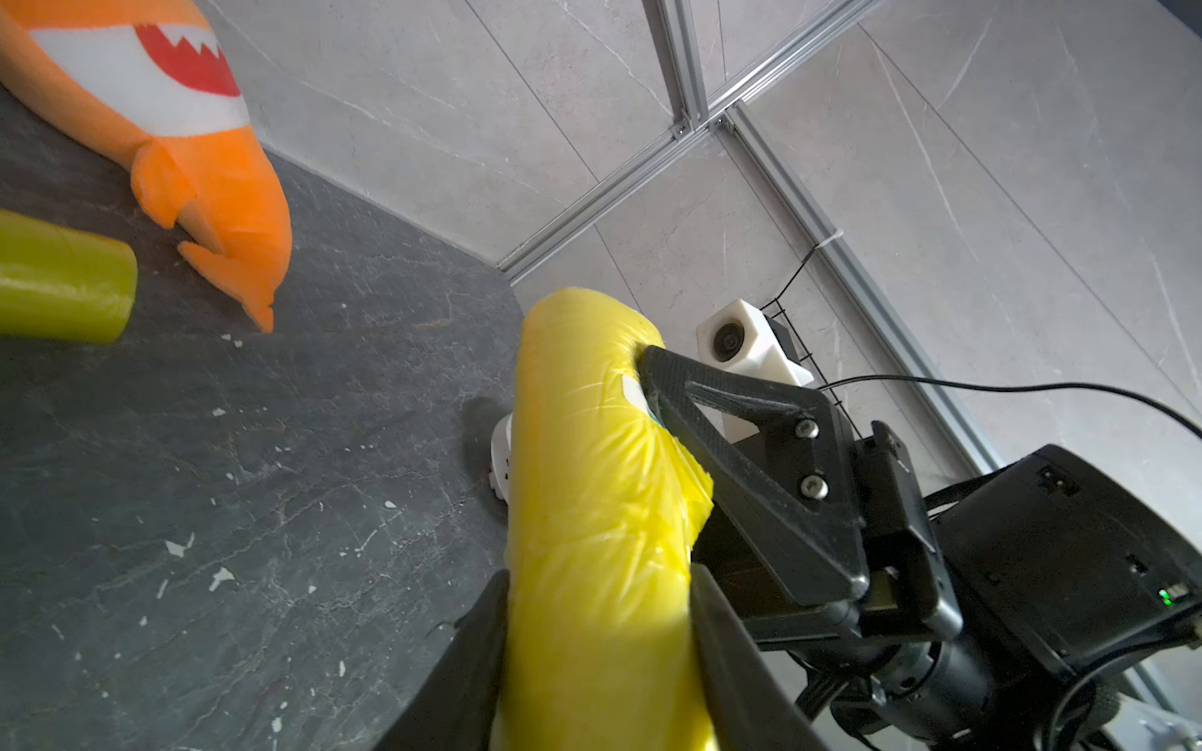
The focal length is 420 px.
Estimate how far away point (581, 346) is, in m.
0.111
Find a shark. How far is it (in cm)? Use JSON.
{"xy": [161, 129], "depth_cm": 24.6}
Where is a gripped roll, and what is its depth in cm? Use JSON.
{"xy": [600, 519], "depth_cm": 8.2}
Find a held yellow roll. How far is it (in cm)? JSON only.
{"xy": [585, 455], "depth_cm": 9.1}
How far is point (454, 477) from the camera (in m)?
0.394
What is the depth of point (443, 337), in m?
0.495
